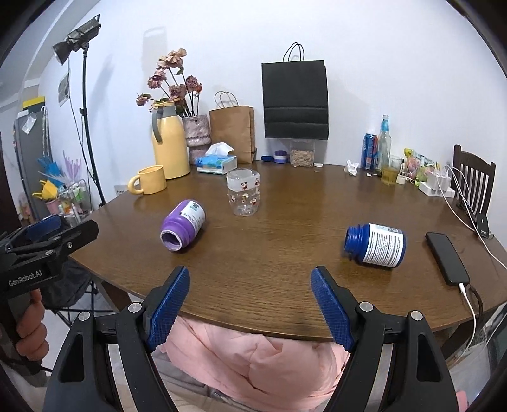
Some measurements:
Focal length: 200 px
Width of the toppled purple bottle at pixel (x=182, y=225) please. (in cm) 6.3 centimetres
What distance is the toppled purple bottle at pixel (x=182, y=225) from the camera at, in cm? 31.2 centimetres
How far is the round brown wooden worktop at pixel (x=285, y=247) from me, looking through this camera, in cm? 33.0 centimetres
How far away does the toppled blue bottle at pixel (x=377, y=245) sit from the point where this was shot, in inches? 9.3 inches
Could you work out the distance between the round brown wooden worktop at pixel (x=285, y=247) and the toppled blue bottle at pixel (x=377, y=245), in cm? 15.5 centimetres
